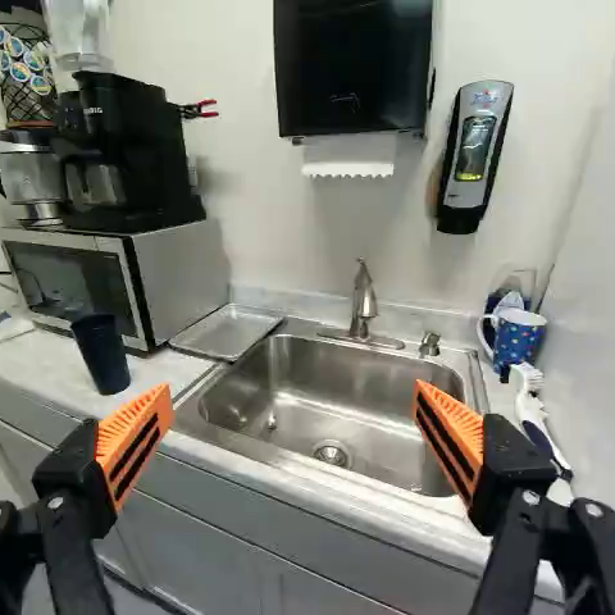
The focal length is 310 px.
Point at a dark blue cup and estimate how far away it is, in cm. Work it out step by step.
Location: (100, 352)
Edge pixels: (89, 315), (120, 391)
Apparent size = √((120 − 89)² + (391 − 315)²) = 82 px
True size ≈ 17.4 cm
Distance from the camera = focal length × true size ÷ apparent size = 310 × 17.4 ÷ 82 = 65.8 cm
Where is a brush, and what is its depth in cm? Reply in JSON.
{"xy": [536, 417], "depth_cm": 55.3}
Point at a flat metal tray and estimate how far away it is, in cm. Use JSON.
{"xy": [227, 331], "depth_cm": 89.5}
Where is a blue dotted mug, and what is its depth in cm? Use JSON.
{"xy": [519, 336], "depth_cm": 64.4}
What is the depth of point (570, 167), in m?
0.613
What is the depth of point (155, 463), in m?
0.584
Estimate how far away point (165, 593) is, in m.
0.832
